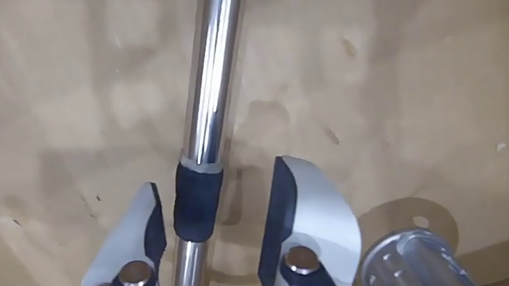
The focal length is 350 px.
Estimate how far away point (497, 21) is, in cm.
12.7
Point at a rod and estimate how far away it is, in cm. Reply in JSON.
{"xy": [216, 34], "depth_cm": 12.4}
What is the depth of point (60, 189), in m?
0.157
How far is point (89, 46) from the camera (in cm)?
13.2
